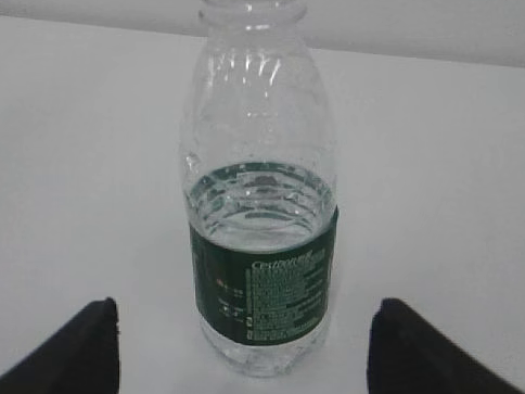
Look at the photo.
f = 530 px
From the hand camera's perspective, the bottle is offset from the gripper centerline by 0.3 in up.
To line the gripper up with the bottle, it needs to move 0.3 in right.
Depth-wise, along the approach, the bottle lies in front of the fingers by 2.8 in.
